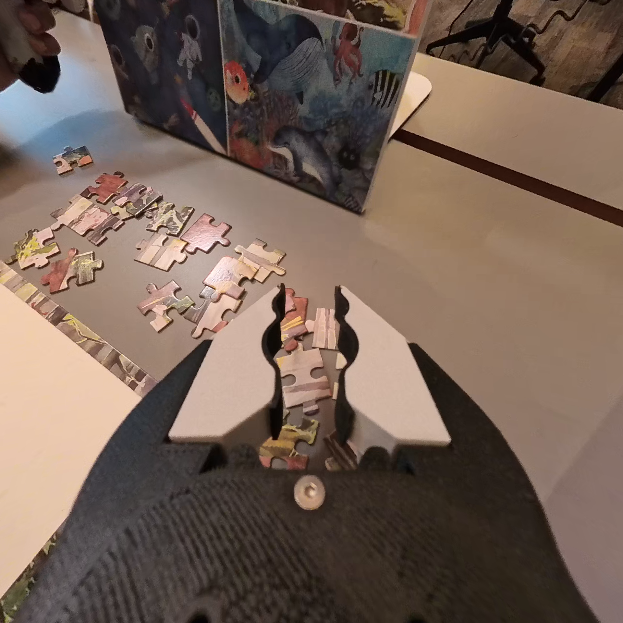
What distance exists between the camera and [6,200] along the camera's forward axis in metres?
0.253

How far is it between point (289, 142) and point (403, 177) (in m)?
0.113

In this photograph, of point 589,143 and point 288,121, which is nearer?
point 288,121

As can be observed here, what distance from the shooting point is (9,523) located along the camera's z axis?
14.7 centimetres

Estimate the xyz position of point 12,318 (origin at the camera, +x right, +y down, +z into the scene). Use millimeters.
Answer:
(-229, 5, 201)

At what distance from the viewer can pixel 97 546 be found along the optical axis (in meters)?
0.046

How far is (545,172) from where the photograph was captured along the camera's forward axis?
250 mm

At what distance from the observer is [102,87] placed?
0.333m

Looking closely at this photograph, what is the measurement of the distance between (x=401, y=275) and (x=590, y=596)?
0.198 meters

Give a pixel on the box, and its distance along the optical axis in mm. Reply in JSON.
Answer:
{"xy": [303, 101], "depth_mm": 199}

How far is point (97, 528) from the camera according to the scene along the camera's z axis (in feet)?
0.158

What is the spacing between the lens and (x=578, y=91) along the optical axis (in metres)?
1.468

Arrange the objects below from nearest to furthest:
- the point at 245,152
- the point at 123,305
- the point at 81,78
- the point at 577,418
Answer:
the point at 577,418, the point at 123,305, the point at 245,152, the point at 81,78

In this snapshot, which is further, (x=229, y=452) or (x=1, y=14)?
(x=1, y=14)

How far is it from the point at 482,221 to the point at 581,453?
0.180 meters

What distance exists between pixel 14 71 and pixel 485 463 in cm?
48.2

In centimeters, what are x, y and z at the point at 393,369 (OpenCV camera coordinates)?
(2.6, 1.8, 8.2)

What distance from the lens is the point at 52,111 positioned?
0.313 m
